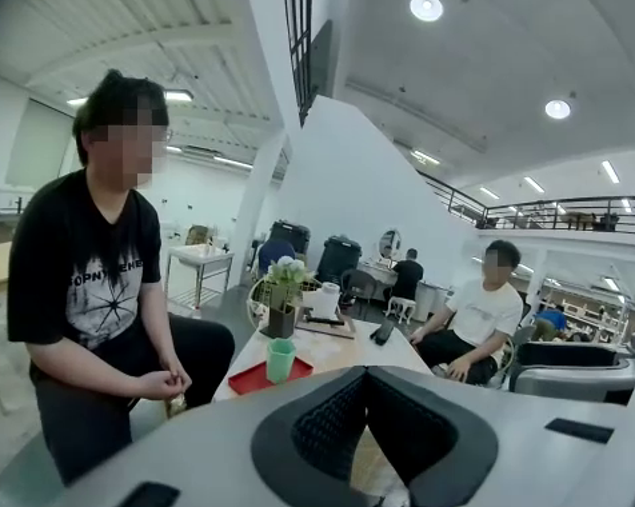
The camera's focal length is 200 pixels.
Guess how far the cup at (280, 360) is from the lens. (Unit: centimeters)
Close to 40.5 centimeters.
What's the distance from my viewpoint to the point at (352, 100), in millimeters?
4676 millimeters or so.
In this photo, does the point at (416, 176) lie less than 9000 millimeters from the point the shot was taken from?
Yep.
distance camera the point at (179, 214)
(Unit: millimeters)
Roughly 5152 millimeters from the viewpoint.
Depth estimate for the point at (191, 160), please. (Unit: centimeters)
It's about 508.6 centimeters away.
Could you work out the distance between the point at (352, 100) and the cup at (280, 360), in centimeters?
Just about 614.5 centimeters.
